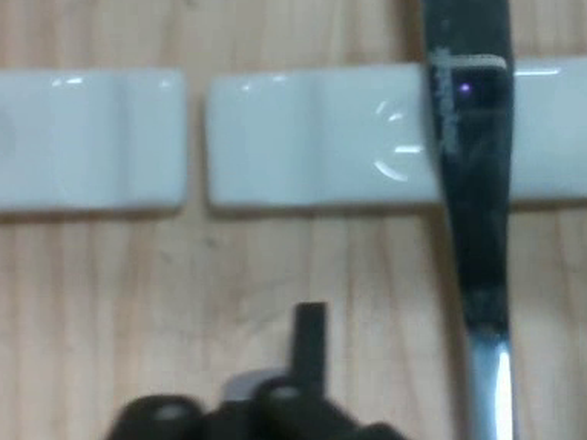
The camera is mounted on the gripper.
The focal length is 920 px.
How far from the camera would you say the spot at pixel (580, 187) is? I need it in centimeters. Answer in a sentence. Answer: That's 21 cm.
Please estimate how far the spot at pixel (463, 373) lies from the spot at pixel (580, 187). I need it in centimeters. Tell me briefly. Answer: About 5 cm.
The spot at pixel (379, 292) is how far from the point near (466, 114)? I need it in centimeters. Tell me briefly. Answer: 5 cm or so.
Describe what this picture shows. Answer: A blurry close-up from above shows a shiny metal utensil lying across one of two glossy white pieces on light wood, with dark gripper parts at the bottom edge.
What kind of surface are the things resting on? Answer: A light wooden surface.
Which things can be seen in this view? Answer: There are two glossy white pieces, a shiny metal utensil and part of a black gripper.
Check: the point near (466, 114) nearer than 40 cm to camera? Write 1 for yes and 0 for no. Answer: 1
